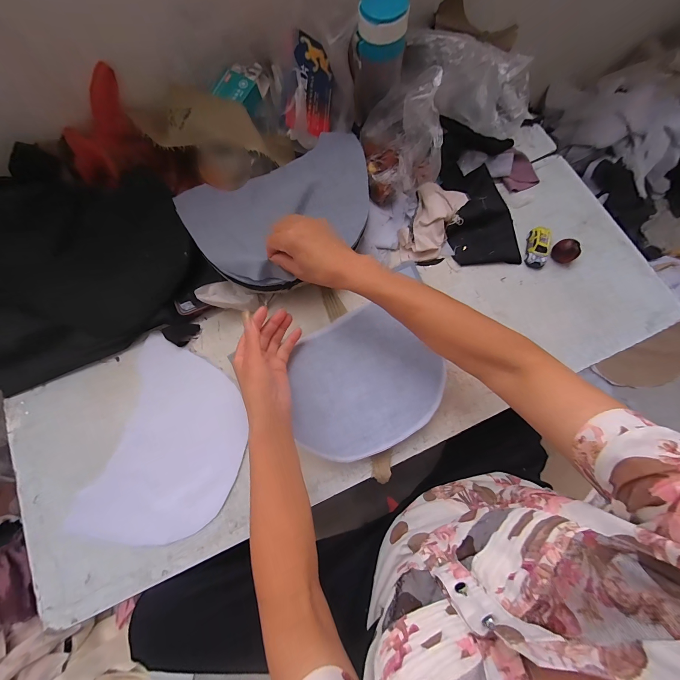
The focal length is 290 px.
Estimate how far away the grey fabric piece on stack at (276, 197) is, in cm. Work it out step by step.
Edge pixels: (191, 238), (366, 165)
Actual size ≈ 27.0 cm
Size in pixels = √((366 - 191)² + (238 - 165)²) = 190 px
Distance = focal length × actual size / size in pixels = 290 × 27.0 / 190 = 41.2 cm
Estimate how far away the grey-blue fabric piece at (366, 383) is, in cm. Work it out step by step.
Edge pixels: (369, 303), (368, 457)
Actual size ≈ 20.9 cm
Size in pixels = √((369 - 368)² + (457 - 303)²) = 154 px
Distance = focal length × actual size / size in pixels = 290 × 20.9 / 154 = 39.4 cm
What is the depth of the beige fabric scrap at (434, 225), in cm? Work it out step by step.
Edge pixels: (450, 191), (415, 262)
Actual size ≈ 12.8 cm
Size in pixels = √((450 - 415)² + (262 - 191)²) = 79 px
Distance = focal length × actual size / size in pixels = 290 × 12.8 / 79 = 47.0 cm
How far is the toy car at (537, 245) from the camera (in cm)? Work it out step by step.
Edge pixels: (540, 226), (535, 269)
Actual size ≈ 6.8 cm
Size in pixels = √((540 - 535)² + (269 - 226)²) = 43 px
Distance = focal length × actual size / size in pixels = 290 × 6.8 / 43 = 45.9 cm
